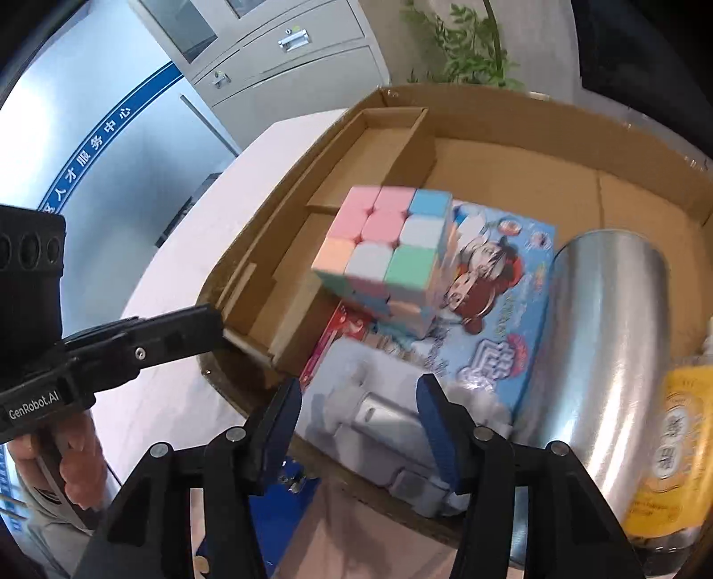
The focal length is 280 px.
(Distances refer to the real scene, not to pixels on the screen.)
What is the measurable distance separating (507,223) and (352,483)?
191 mm

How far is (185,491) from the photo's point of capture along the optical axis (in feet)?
0.184

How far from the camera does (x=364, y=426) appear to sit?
129 mm

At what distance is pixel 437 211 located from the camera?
12.1cm

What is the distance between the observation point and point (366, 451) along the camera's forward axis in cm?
12.7

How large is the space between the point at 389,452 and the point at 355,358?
0.057 m

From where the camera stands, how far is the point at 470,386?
136 mm

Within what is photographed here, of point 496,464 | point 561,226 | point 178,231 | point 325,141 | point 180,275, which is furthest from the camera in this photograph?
point 178,231

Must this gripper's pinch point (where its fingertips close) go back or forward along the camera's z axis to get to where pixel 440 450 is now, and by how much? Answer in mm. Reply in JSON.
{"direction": "back", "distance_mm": 51}

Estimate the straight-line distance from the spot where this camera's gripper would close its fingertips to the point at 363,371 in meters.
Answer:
0.020

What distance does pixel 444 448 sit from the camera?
0.250ft

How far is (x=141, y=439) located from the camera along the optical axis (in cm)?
26.4

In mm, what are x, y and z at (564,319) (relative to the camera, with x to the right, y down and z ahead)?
(102, 7, 106)

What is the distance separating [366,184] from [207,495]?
0.227 m

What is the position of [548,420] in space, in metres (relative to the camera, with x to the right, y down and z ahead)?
(0.087, 0.052, 0.093)

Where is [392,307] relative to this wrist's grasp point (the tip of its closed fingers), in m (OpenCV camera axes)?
(0.017, -0.036, 0.008)

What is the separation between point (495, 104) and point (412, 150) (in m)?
0.112

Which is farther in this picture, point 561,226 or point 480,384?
point 561,226

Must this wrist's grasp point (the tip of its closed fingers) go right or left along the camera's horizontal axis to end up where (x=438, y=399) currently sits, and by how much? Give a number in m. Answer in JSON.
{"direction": "right", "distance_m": 0.029}

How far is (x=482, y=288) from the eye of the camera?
6.19 inches

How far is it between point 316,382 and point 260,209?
0.469 ft

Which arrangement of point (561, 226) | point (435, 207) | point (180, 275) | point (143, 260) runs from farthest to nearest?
point (143, 260)
point (180, 275)
point (561, 226)
point (435, 207)

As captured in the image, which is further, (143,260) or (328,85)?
(143,260)

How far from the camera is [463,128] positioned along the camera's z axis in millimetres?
244

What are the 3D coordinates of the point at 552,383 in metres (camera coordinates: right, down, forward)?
(0.091, 0.036, 0.100)

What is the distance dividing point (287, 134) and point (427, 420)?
0.592 meters

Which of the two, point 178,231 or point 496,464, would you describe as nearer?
point 496,464
